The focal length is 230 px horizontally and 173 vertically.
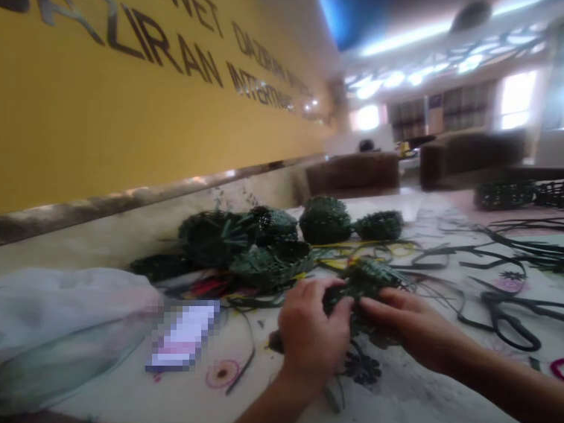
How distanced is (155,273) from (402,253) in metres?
0.68

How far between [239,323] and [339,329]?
30.3cm

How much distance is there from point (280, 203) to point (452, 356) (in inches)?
65.84

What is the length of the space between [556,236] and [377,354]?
0.60 meters

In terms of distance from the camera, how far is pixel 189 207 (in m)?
0.94

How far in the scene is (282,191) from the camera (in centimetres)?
186.3

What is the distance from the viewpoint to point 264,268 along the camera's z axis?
0.64 metres

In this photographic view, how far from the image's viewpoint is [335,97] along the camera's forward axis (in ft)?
16.11

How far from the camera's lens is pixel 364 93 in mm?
4622

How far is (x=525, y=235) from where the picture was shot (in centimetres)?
53.5

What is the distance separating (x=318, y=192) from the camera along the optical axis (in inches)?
81.19

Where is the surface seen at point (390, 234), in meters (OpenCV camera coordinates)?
(0.317, 0.089, 0.648)

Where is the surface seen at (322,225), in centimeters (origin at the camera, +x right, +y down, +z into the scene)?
(13.0, 6.0, 73.2)

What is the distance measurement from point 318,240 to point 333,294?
1.560 feet

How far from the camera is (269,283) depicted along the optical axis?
0.52 meters

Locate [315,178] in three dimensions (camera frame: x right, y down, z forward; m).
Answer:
(0.283, -0.357, 1.960)

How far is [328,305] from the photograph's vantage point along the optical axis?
0.28m
